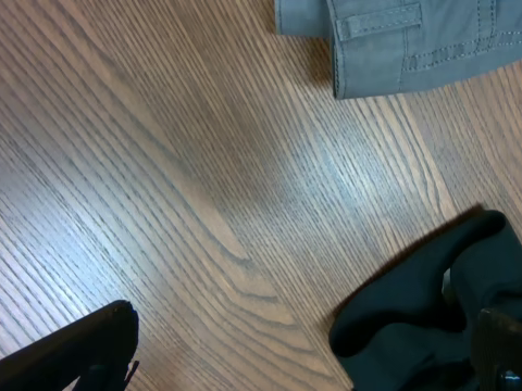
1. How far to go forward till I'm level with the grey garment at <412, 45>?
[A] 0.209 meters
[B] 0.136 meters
B
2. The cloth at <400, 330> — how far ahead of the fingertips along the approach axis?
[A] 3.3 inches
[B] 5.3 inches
B
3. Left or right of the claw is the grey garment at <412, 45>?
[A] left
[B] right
B
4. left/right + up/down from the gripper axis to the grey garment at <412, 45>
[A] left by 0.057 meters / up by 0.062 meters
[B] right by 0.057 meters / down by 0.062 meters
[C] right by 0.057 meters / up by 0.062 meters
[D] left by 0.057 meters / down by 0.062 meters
C
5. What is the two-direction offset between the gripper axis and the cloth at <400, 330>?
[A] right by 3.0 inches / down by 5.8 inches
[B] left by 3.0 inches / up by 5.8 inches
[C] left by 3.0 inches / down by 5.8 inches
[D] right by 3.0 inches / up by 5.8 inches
A
